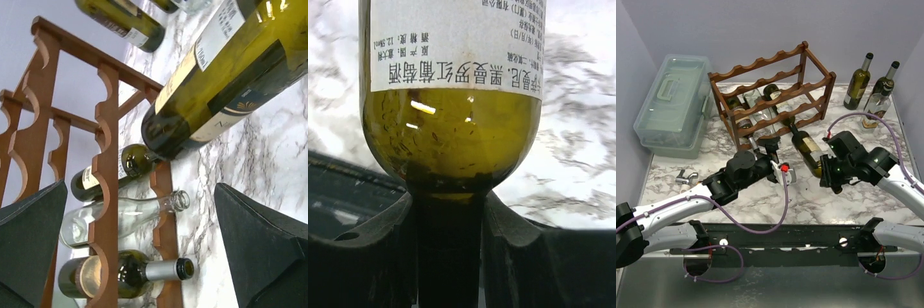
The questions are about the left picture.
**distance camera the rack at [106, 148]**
0.383 m

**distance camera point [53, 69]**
0.369 m

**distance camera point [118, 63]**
0.464 m

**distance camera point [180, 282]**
0.373 m

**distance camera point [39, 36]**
0.374 m

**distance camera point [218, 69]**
0.180 m

